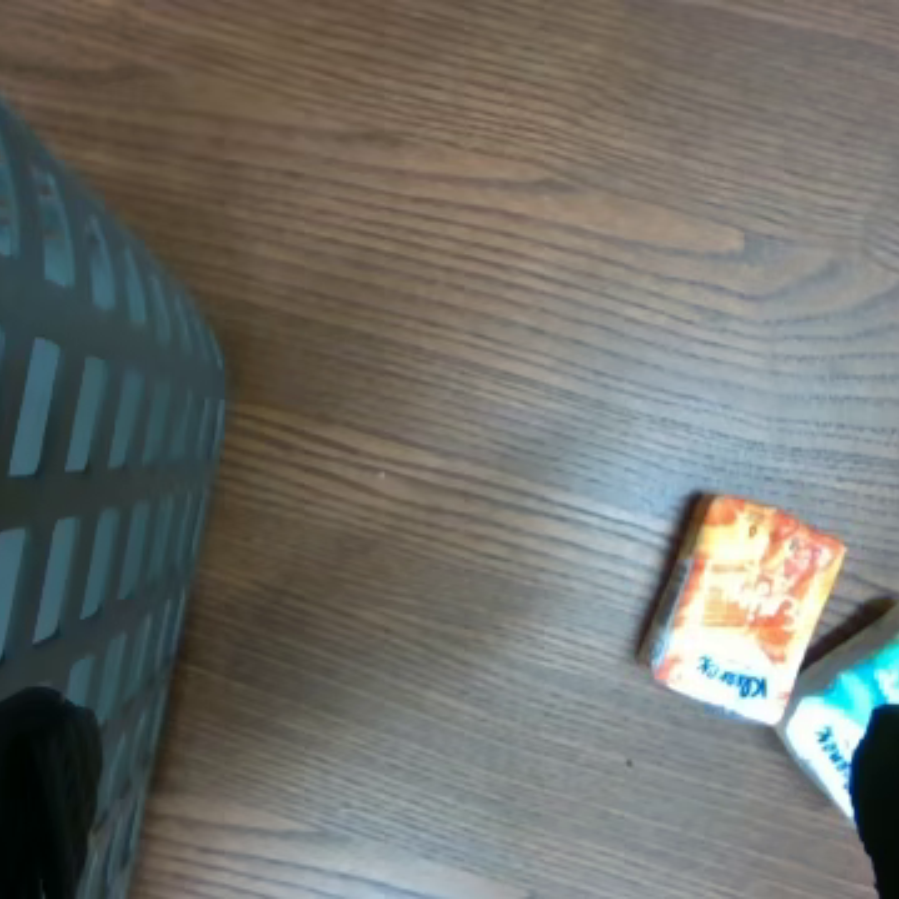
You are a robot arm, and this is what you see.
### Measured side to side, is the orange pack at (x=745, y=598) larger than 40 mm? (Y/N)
Y

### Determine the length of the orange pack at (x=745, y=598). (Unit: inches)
3 in, roughly.

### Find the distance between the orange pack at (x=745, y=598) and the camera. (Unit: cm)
I'd estimate 31 cm.

